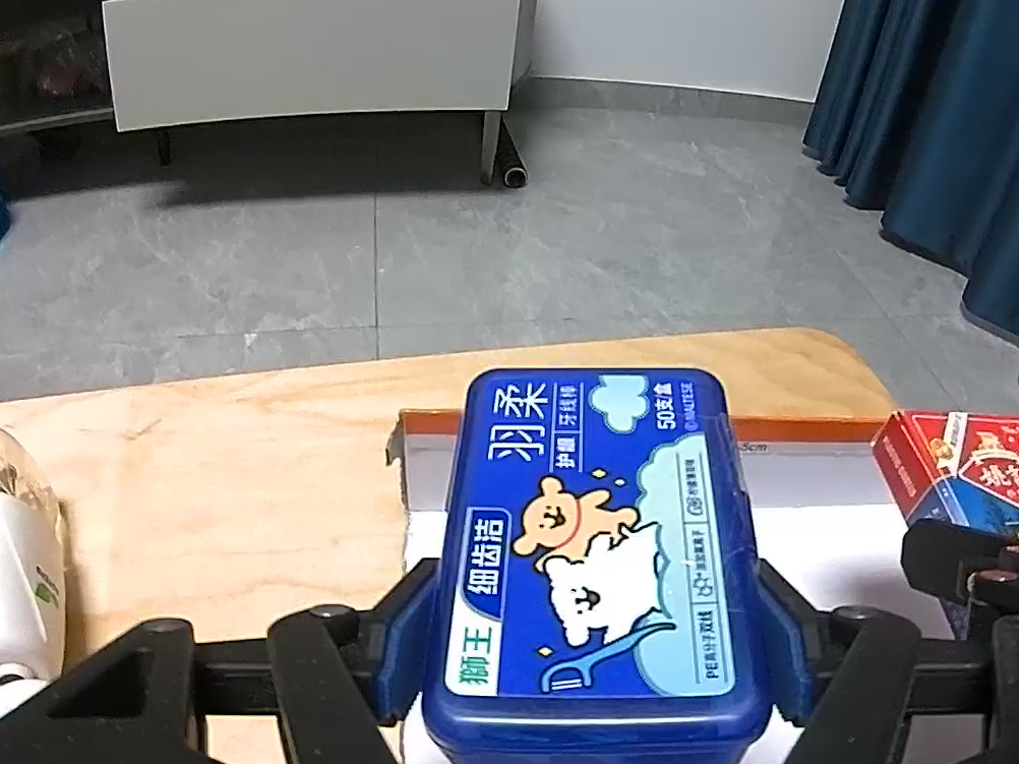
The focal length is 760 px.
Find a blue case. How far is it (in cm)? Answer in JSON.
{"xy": [594, 650], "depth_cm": 11.9}
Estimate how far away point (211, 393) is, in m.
0.30
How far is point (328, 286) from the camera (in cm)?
99.6
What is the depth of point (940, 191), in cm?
125.1
